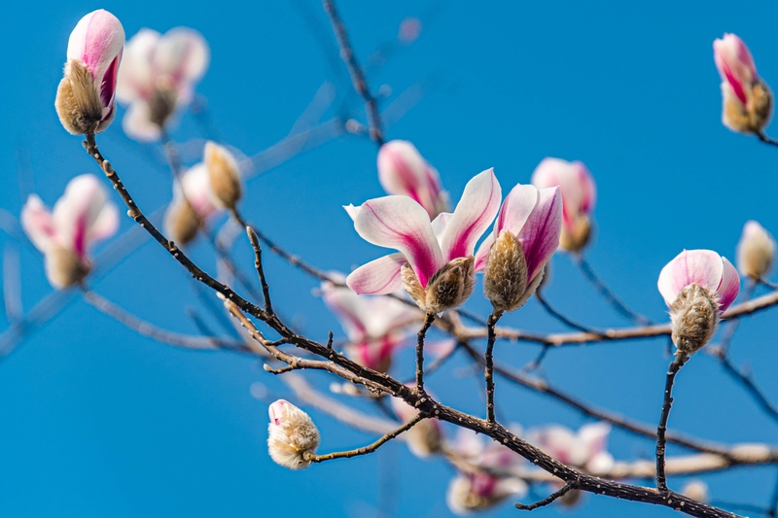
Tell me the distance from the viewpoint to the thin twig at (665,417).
I'd estimate 48.8 cm.

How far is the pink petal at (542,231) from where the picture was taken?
Around 49.1 cm.

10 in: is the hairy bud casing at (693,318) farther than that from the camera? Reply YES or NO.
YES

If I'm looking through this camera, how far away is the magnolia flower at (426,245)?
Maybe 49.6 cm.

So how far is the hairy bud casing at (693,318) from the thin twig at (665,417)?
roughly 4.5 cm

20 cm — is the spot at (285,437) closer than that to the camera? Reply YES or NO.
NO

